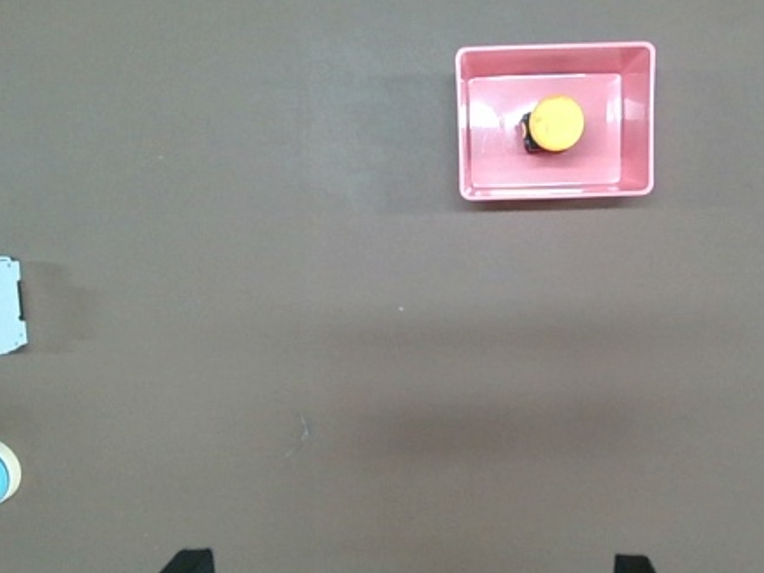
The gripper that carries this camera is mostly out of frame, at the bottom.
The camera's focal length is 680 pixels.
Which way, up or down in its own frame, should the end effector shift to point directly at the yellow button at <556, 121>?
up
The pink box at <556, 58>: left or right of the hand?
right
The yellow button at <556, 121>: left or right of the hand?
right
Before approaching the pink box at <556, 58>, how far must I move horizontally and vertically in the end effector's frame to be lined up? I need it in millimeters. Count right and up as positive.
84, 220
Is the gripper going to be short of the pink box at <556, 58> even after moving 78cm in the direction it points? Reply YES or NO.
NO.
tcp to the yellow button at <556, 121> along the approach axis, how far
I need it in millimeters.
342
